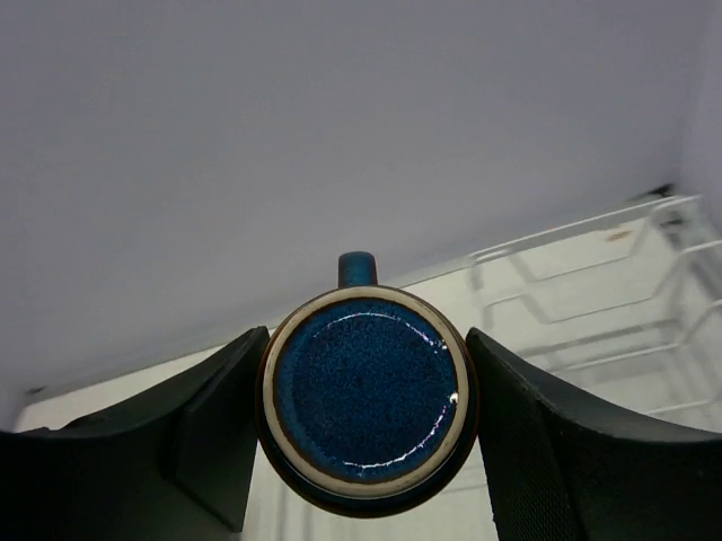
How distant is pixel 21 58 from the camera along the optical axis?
390mm

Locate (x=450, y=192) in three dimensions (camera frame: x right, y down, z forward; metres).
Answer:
(0.104, -0.110, 0.572)

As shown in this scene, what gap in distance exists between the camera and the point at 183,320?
70.3 centimetres

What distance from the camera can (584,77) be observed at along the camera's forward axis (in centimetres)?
47.2

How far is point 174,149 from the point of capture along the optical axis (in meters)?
0.48

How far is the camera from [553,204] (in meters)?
0.61

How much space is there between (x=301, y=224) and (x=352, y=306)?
0.47 meters

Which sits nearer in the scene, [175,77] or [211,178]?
[175,77]

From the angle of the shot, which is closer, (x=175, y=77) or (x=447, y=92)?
(x=175, y=77)

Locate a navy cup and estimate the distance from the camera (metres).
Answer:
(367, 395), 0.113 metres

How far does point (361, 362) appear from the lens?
0.381 feet

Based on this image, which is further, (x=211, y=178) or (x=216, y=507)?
(x=211, y=178)

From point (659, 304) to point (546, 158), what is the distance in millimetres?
218

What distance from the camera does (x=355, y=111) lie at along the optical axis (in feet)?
1.54

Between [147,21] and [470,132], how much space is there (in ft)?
1.11

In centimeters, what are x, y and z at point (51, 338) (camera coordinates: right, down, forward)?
(-50.6, 9.7, 69.6)

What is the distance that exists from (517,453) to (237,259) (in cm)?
56.6

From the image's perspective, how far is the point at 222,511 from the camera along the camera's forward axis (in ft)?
0.32
